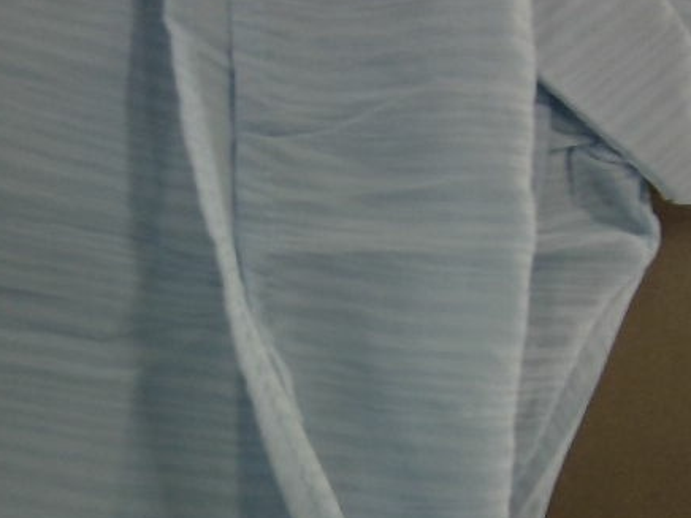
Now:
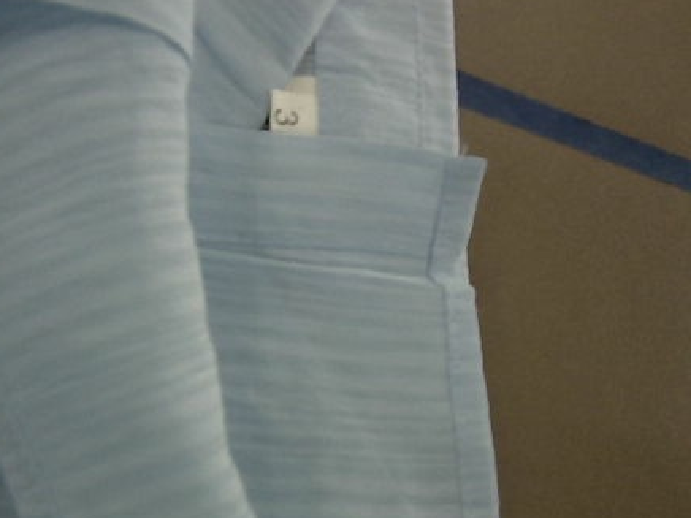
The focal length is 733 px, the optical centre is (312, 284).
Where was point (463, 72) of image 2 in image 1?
out of view
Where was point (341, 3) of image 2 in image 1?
out of view
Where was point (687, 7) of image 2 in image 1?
out of view
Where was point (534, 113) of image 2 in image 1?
out of view
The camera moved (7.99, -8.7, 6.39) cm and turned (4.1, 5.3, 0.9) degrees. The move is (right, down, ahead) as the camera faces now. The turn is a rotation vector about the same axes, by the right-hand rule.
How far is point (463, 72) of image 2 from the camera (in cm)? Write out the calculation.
Same point in image 1: out of view, so can't triangulate
Estimated depth: about 19.9 cm
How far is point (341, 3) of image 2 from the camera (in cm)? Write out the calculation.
Same point in image 1: out of view, so can't triangulate
Estimated depth: about 18.6 cm
